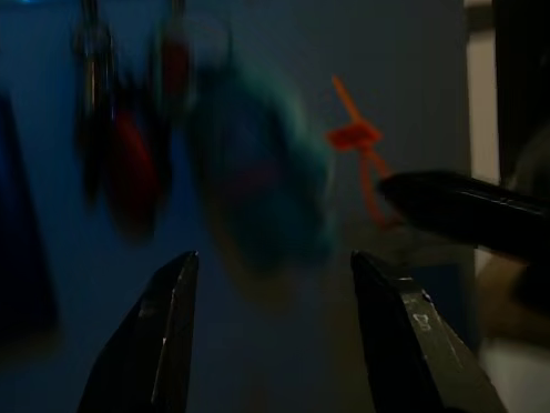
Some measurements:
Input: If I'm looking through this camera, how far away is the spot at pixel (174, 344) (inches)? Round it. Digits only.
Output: 3
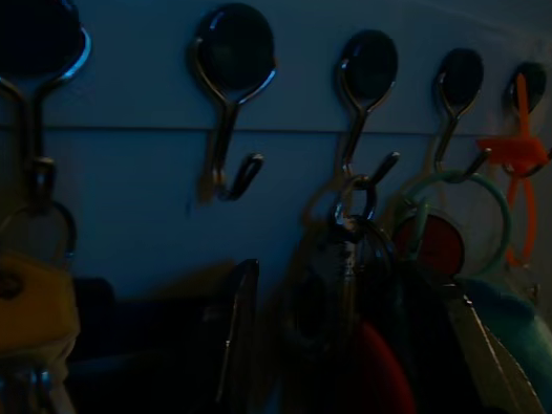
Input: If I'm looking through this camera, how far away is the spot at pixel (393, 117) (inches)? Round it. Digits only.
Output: 5
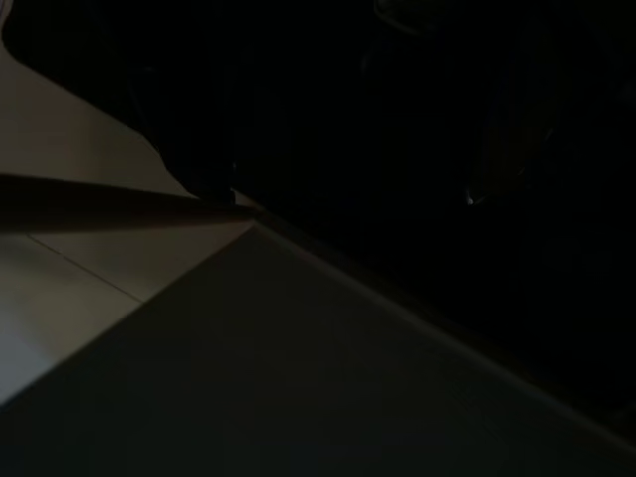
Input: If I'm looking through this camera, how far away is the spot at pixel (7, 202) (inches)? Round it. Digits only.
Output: 5
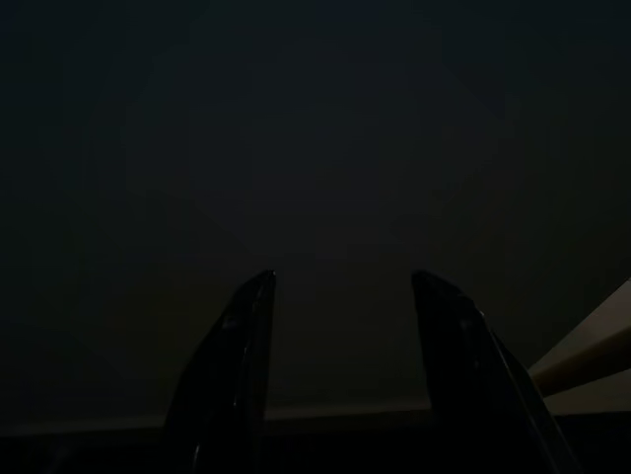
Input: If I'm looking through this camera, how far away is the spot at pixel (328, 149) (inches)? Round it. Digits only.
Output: 10
